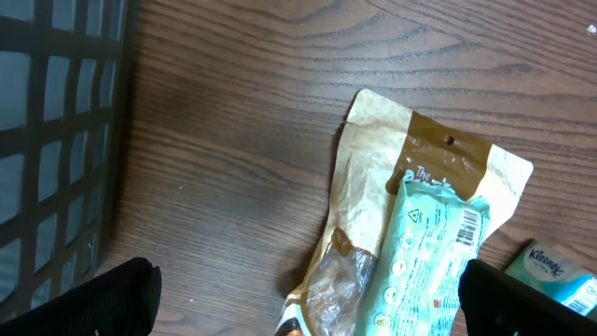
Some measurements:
(1) So, are my fingers currently left of the brown snack bag at [396, 145]? Write 1 for yes and 0 for no.
Solution: 1
(2) Going sideways, which direction moves the gripper away from the barcode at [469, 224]: right or left?
Solution: left
(3) how far and which way, in camera directions (left/right, up/down, forward/back), is the teal tissue packet at [438, 225] from the brown snack bag at [396, 145]? Use cm. A rough figure will do.
Solution: 3 right / 6 down / 1 back
(4) To reach the brown snack bag at [396, 145], which vertical direction in the picture must the barcode travel?
Solution: up
